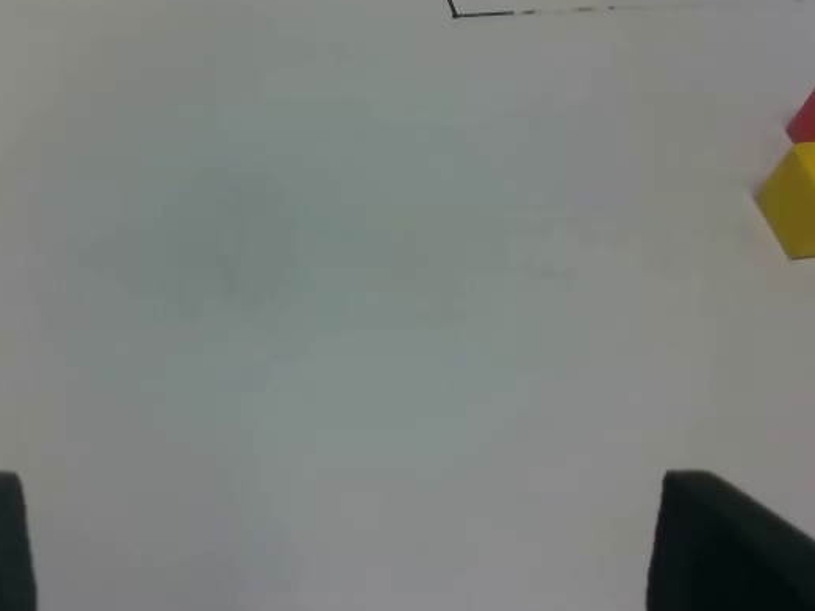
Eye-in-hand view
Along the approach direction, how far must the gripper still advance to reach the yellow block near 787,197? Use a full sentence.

The gripper's remaining advance to be level with the yellow block near 787,197 is 12.2 inches.

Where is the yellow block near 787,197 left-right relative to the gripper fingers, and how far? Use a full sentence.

To be in line with the yellow block near 787,197, the fingertips should slide 8.2 inches to the right.

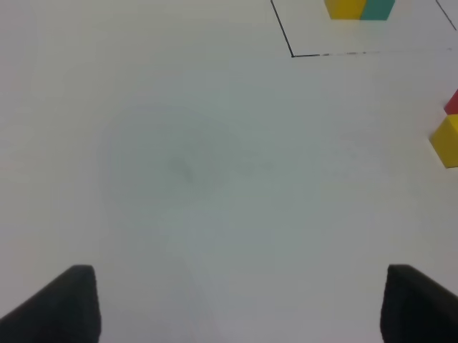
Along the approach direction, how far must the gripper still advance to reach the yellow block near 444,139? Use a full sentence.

The gripper's remaining advance to be level with the yellow block near 444,139 is 12.2 inches.

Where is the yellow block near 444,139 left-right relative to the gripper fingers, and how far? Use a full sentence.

To be in line with the yellow block near 444,139, the fingertips should slide 8.2 inches to the right.

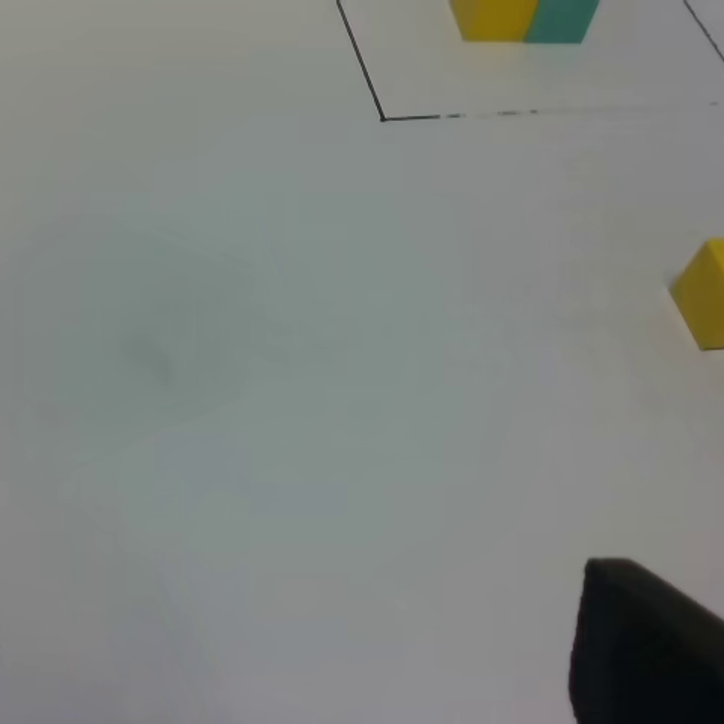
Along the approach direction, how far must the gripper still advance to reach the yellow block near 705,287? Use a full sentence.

The gripper's remaining advance to be level with the yellow block near 705,287 is 12.2 inches.

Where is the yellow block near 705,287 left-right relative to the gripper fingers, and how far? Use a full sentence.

To be in line with the yellow block near 705,287, the fingertips should slide 8.2 inches to the right.

